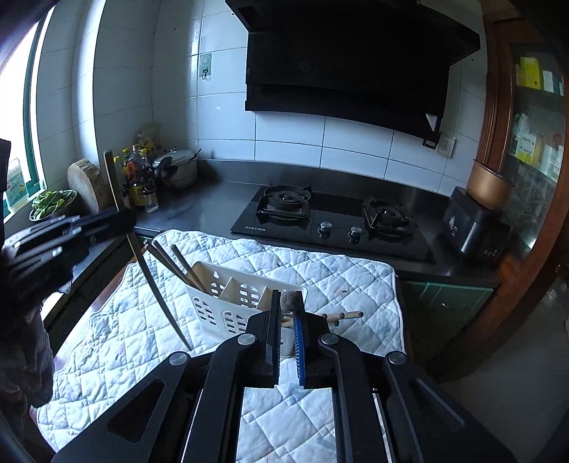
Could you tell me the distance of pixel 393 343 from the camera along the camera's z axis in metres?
0.384

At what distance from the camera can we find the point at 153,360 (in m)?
0.321

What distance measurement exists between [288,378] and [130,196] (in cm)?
95.2

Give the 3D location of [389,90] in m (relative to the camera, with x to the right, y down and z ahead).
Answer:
(0.437, -0.621, 0.661)

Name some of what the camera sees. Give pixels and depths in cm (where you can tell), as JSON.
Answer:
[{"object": "cloth", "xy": [338, 270], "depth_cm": 56.7}, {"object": "white slotted caddy", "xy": [227, 299]}, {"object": "wooden-handled utensil", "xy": [290, 302], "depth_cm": 11.2}, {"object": "black appliance", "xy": [469, 224], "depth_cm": 59.6}, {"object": "black gas hob", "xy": [338, 221], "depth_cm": 83.2}]

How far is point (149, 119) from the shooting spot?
3.095 ft

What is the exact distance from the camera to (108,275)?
63.1 centimetres

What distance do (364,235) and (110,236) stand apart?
76.9cm

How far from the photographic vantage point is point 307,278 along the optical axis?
54.0 cm

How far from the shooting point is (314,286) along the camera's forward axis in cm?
51.9

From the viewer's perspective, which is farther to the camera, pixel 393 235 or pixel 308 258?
pixel 393 235

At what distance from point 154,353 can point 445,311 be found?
96.3cm

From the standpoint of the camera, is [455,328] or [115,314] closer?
[115,314]

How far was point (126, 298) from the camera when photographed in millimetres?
428

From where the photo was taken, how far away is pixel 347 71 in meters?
0.652

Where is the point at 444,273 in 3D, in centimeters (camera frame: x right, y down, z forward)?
(56.0, 10.8, 60.7)

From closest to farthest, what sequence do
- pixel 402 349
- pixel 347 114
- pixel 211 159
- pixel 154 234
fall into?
pixel 402 349
pixel 154 234
pixel 347 114
pixel 211 159

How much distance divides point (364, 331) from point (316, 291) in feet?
0.490
